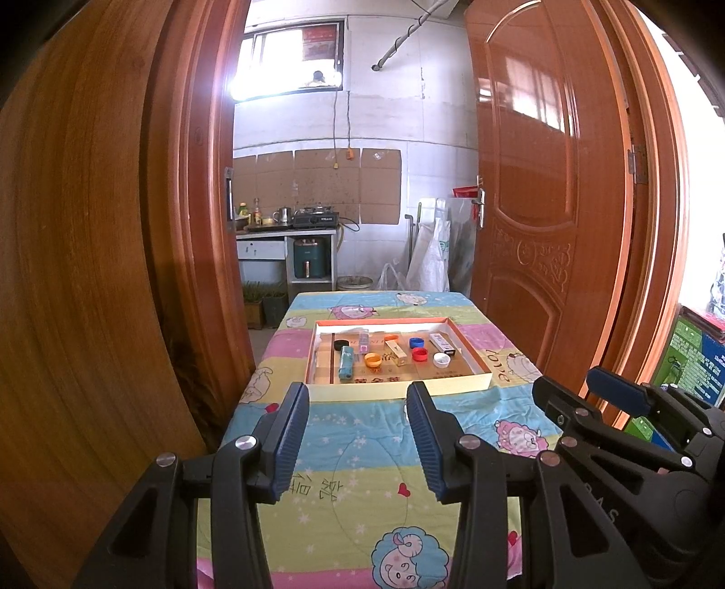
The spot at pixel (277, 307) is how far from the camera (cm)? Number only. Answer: 204.5
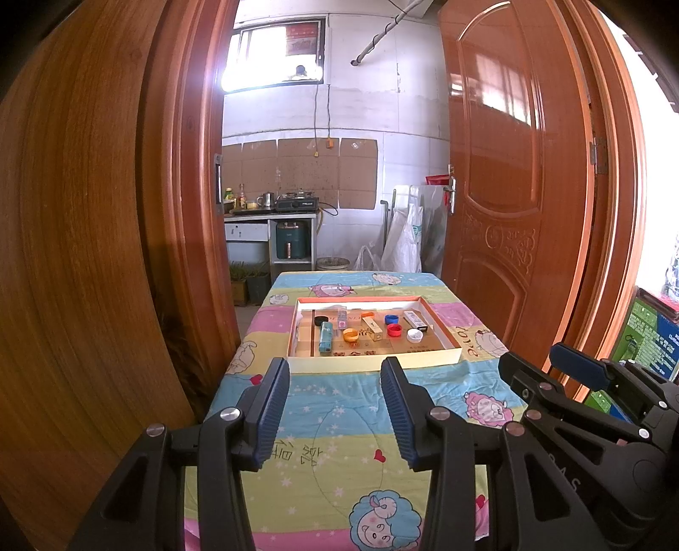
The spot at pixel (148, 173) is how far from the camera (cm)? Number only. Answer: 23.5
